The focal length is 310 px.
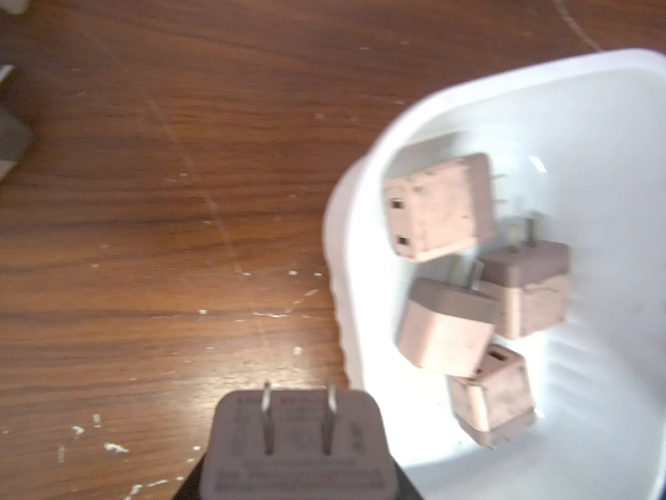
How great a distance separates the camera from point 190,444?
0.164 m

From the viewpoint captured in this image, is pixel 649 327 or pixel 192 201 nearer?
pixel 192 201

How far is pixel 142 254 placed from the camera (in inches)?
5.56

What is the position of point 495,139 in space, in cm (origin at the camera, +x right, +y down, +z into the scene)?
(8.8, -5.6, 19.2)

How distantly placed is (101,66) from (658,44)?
1.062ft

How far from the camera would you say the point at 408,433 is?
0.701ft

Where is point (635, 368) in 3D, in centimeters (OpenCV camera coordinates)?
(16.4, 6.2, 19.3)

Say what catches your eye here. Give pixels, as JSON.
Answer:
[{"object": "tan plug", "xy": [294, 458]}]

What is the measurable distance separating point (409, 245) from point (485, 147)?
73 millimetres

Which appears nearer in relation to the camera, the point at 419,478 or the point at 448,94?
the point at 448,94

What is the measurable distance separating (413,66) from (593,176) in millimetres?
106

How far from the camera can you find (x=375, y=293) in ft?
0.617

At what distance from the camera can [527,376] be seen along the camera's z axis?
0.208 meters

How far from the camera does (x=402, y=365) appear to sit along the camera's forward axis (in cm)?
20.3

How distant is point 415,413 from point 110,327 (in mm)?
191

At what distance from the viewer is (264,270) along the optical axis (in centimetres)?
16.3

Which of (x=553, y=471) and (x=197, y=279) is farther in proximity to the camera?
(x=553, y=471)

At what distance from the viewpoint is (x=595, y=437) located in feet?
0.705
